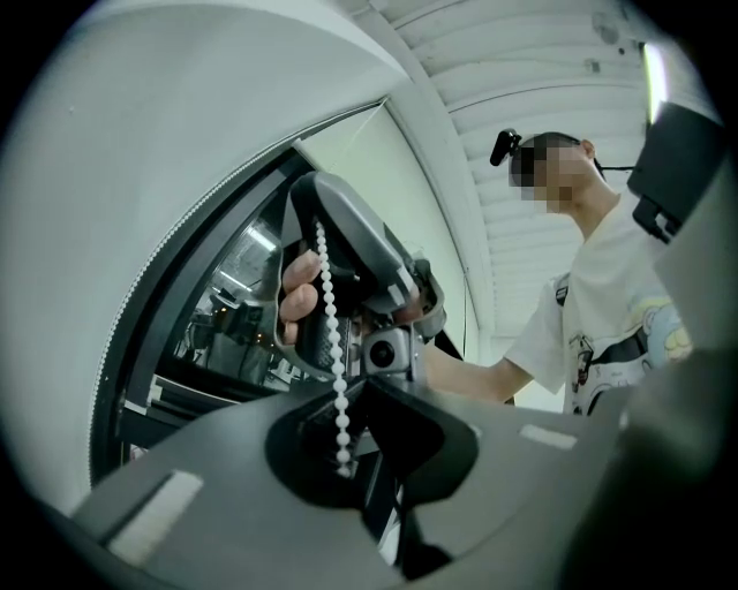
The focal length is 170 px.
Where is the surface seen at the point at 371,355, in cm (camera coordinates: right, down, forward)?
(0.3, 4.5, 12.2)

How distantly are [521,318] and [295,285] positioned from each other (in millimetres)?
3834

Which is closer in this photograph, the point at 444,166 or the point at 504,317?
the point at 444,166

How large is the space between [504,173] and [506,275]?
1379mm

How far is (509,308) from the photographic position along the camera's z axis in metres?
2.460

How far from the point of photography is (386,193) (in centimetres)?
52.8

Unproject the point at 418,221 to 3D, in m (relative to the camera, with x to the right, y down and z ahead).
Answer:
(0.227, -0.326, 0.736)

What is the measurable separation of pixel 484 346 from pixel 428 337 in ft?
10.334

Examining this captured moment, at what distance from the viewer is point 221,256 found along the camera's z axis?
0.172 meters

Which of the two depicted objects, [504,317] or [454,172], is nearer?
[454,172]

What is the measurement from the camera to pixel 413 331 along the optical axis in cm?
12.7

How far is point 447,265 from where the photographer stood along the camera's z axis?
3.667 feet

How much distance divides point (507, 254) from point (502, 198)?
2.405ft

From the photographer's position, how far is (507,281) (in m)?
2.000

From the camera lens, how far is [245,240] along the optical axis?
0.191 meters

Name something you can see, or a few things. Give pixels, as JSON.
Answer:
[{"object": "white short-sleeved T-shirt", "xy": [611, 277]}]

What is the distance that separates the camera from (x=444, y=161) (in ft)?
3.044

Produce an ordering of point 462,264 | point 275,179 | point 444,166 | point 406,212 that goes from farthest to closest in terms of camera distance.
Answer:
point 462,264 > point 444,166 > point 406,212 > point 275,179
